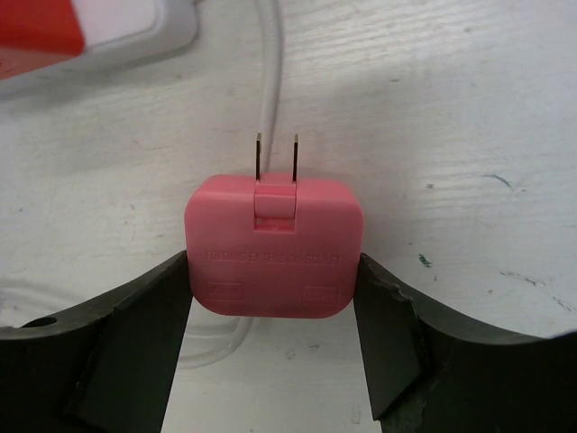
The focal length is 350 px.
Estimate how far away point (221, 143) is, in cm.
15.9
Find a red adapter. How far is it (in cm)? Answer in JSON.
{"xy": [273, 239], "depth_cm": 12.7}
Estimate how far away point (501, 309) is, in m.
0.16
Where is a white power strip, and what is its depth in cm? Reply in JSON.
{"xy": [123, 31], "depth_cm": 12.0}
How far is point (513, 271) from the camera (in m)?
0.15
